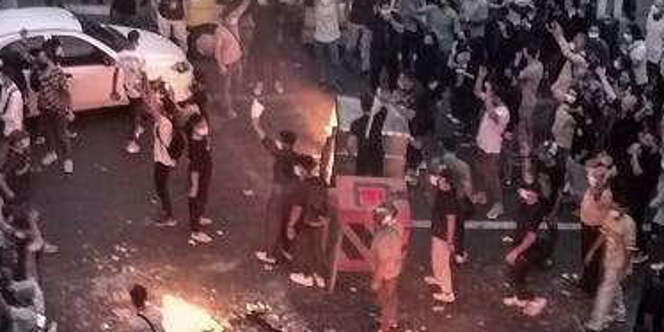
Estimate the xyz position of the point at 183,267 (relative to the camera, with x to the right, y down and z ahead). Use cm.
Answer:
(-142, 97, 1504)

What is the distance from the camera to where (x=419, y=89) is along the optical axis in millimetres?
16627

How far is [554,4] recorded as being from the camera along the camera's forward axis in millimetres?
18371

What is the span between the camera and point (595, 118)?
16.1 meters

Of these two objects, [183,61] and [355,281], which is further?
[183,61]

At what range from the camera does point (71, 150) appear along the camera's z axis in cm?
1709

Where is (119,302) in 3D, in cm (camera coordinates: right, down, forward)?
(-195, 126, 1445)

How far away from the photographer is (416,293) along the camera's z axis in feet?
48.6

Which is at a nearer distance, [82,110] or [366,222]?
[366,222]

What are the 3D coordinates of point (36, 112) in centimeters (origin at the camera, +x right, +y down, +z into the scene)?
(-317, -57, 1678)

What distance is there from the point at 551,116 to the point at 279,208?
4.06 m

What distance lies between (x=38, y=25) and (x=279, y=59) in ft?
9.90

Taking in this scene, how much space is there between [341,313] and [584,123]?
338cm

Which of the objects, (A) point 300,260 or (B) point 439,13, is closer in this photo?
(A) point 300,260

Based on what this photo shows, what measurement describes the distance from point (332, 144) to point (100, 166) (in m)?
2.62

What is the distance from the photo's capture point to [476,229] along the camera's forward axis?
16.0 meters

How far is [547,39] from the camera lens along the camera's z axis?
18220mm

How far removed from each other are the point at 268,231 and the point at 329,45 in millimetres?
4548

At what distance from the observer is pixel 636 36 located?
1835 cm

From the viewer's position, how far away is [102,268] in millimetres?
14945

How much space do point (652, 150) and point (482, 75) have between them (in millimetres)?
2290
